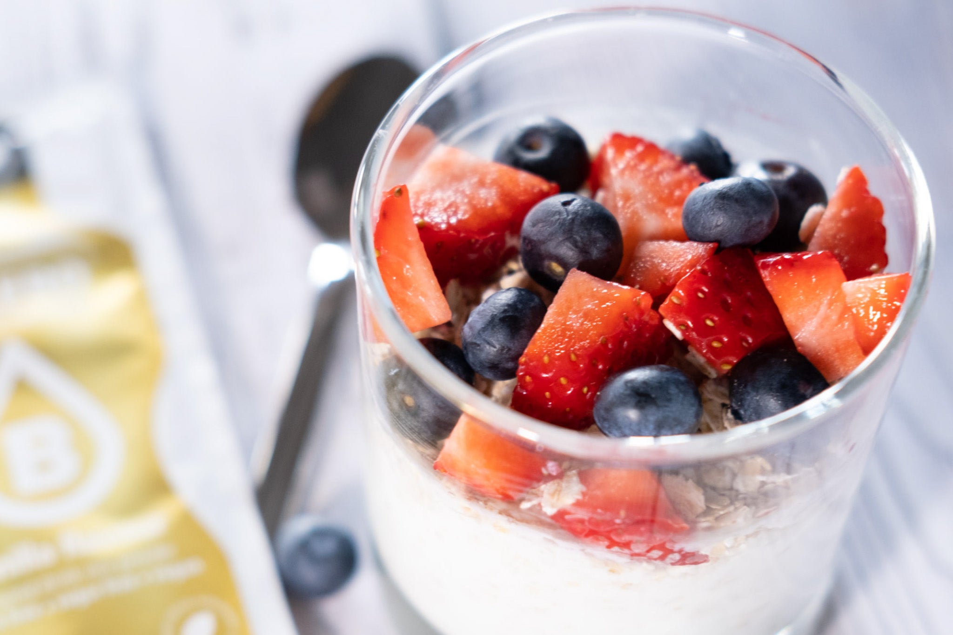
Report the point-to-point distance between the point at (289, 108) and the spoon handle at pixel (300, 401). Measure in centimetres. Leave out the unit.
8.2
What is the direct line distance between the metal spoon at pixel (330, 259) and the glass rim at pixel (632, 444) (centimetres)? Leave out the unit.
13.6
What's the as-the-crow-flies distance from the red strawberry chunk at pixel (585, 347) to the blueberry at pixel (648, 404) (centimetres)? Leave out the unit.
1.3
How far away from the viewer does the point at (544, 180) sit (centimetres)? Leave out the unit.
21.5
